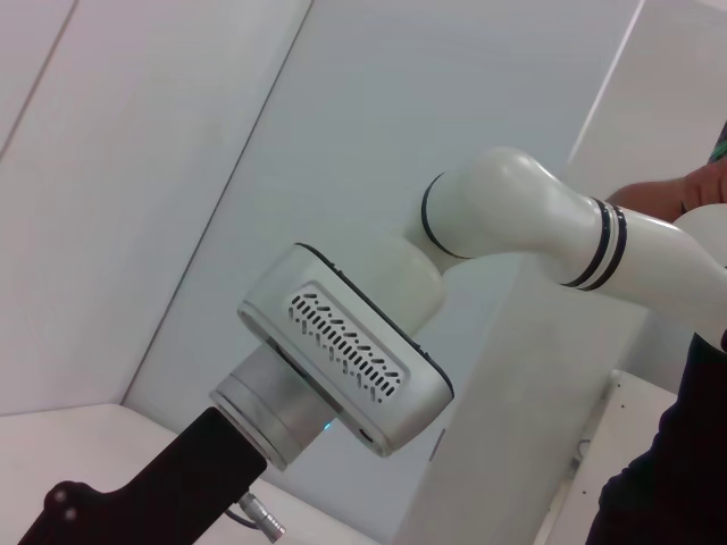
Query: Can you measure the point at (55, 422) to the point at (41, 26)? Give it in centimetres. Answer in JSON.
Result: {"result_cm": 40}
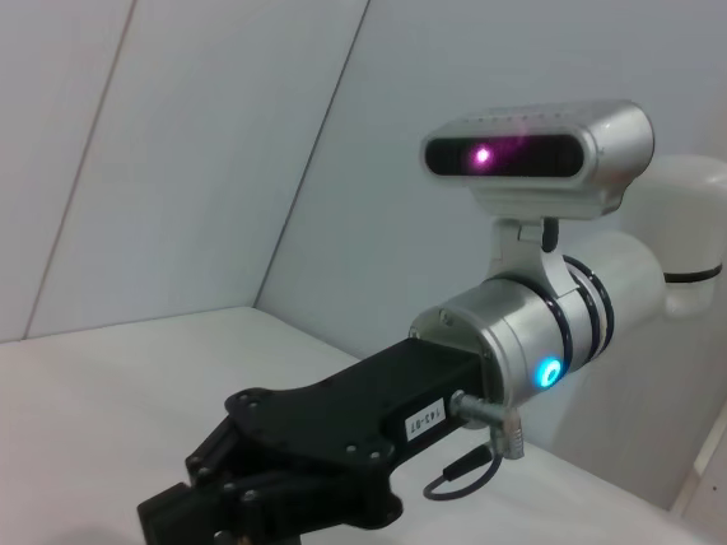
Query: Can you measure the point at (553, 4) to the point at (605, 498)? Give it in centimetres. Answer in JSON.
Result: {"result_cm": 51}
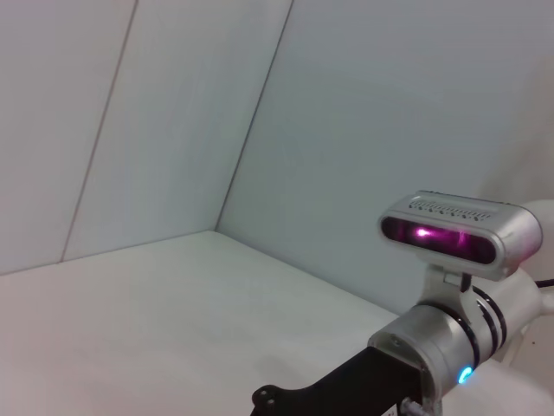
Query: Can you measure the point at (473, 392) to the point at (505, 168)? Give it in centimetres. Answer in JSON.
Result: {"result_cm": 33}
